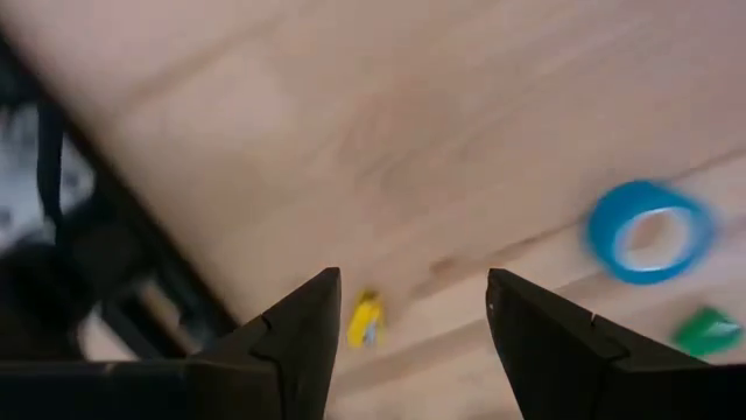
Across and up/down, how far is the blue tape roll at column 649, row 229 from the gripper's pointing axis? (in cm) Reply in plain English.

The sideways and vertical offset from the gripper's axis to the blue tape roll at column 649, row 229 is 15.9 cm right and 3.2 cm down.

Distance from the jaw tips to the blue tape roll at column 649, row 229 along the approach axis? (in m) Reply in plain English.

Projected onto the approach axis, the distance from the fingertips to the blue tape roll at column 649, row 229 comes to 0.119 m.

